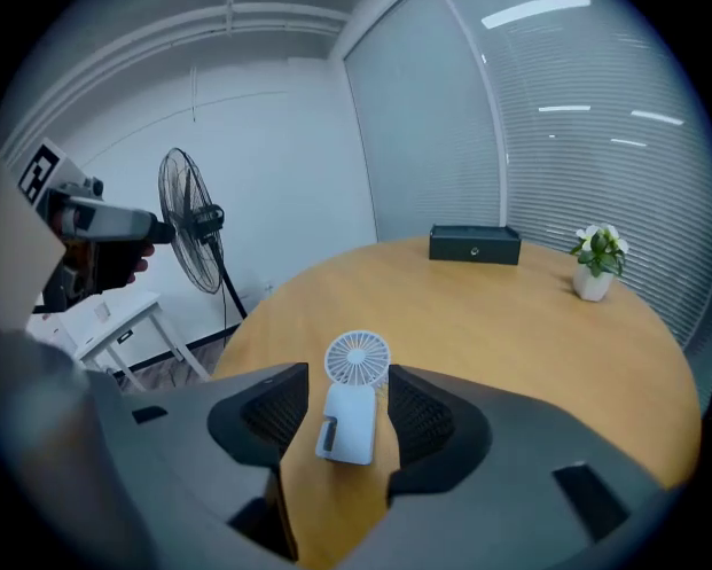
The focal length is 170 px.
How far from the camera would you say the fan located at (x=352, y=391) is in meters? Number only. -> 0.16
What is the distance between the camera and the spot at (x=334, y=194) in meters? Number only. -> 1.49
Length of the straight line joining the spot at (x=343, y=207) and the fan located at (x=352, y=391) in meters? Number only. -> 1.64
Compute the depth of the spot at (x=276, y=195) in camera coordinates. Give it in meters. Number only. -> 1.34
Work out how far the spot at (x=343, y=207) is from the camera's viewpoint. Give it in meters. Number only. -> 1.56
